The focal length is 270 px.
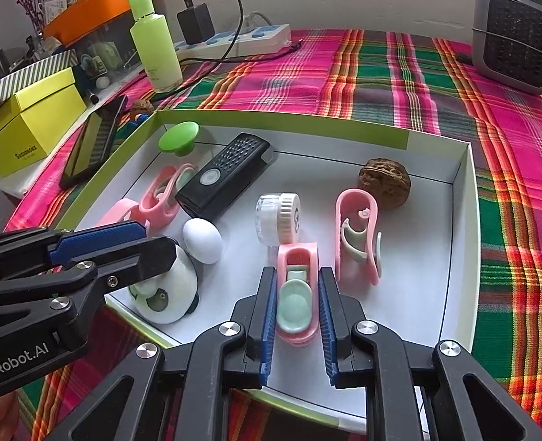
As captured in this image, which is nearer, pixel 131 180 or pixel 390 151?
pixel 390 151

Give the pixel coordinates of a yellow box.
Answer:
(31,128)

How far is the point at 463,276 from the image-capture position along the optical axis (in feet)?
0.320

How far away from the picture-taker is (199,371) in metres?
0.063

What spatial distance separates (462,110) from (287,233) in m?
0.207

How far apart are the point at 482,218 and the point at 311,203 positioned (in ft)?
0.360

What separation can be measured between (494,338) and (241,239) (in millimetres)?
150

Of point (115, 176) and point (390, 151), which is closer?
point (390, 151)

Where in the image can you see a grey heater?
(515, 37)

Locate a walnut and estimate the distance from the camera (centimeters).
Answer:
(385, 182), 13.3 centimeters

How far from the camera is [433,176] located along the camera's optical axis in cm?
14.9

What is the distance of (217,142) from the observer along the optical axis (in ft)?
0.684

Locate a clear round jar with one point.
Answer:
[276, 223]

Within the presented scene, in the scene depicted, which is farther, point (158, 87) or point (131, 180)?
point (158, 87)

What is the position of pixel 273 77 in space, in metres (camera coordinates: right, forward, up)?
(0.000, 0.280, 0.162)

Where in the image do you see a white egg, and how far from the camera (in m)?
(202, 241), 0.138 m

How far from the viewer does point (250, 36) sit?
33.3 centimetres

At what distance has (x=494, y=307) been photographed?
99 mm

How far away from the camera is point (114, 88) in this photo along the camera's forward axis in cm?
44.2

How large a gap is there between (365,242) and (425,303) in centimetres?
4.3

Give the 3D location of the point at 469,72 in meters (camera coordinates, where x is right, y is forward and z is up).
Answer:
(0.242, 0.232, 0.181)

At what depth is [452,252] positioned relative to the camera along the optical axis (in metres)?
0.122
